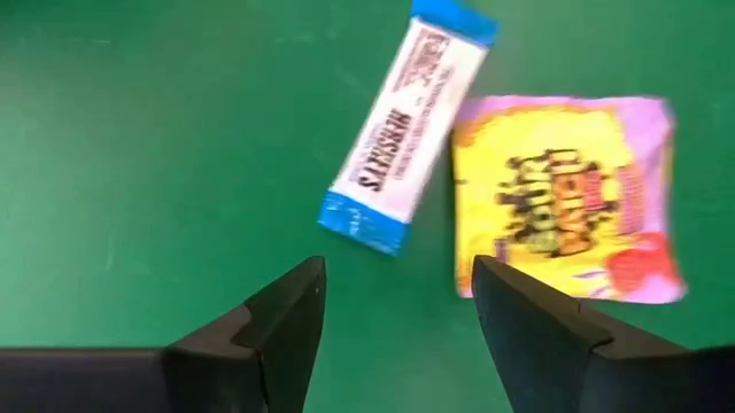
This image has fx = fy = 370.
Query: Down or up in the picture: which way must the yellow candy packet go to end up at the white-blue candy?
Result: up
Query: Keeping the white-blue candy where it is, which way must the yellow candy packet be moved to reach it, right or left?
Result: left
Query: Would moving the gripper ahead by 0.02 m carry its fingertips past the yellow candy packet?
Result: nope
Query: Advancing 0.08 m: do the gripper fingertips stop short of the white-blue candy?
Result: nope
